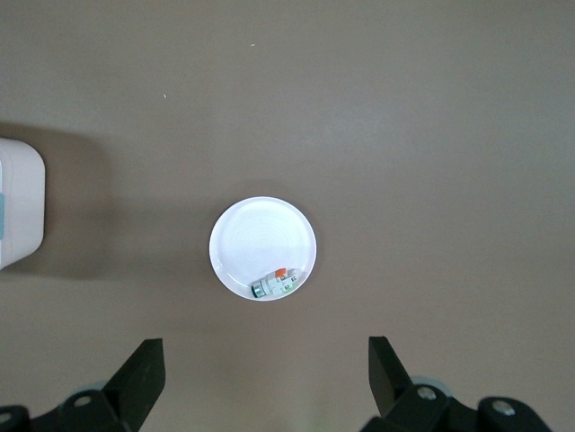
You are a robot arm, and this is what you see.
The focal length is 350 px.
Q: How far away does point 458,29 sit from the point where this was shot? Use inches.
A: 22.4 inches
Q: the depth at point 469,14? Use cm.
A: 56.6 centimetres
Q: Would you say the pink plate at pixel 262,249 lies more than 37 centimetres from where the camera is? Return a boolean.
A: True
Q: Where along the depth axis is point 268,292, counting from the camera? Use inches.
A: 23.7 inches
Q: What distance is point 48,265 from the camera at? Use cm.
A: 61.1 centimetres
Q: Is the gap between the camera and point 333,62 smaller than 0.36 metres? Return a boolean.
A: False
